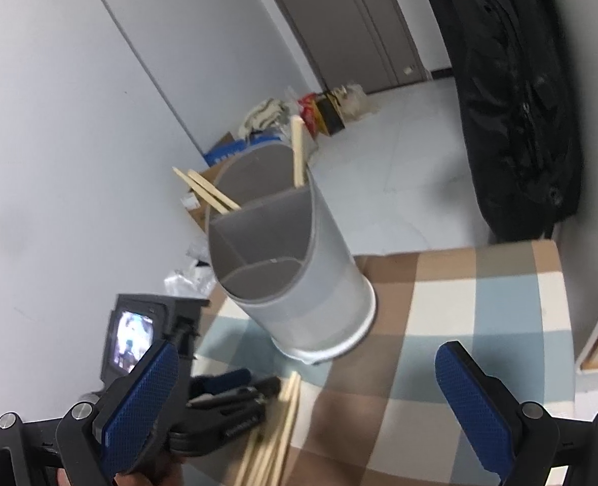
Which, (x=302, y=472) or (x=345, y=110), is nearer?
(x=302, y=472)

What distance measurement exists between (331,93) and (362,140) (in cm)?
44.3

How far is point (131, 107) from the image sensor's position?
3.483ft

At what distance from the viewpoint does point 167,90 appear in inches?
48.11

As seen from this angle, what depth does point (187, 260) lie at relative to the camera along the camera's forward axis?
4.134 ft

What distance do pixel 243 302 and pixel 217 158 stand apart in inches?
49.29

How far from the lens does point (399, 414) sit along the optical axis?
211 mm

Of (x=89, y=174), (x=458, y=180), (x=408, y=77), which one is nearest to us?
(x=89, y=174)

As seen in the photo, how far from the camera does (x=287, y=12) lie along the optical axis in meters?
1.963

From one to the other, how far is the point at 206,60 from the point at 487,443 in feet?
5.923

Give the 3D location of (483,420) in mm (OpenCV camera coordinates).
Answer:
(50, 48, 64)

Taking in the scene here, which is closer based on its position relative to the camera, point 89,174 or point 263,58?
point 89,174

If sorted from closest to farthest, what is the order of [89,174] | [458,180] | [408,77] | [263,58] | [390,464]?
[390,464] < [89,174] < [458,180] < [263,58] < [408,77]

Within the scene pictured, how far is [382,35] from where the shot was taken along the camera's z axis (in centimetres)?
188.0

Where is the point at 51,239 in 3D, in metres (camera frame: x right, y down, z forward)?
(-0.809, -0.020, 0.785)

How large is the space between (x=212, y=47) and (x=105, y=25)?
0.680 metres

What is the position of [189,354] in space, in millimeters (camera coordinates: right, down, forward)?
(-70, 71, 183)

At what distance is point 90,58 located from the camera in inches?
34.39

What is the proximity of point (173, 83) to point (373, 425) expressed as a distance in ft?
4.955

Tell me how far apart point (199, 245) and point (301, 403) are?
109.5 cm

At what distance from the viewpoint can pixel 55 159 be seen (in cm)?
79.8

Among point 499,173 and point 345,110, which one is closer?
point 499,173

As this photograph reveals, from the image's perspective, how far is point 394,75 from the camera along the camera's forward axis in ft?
6.864
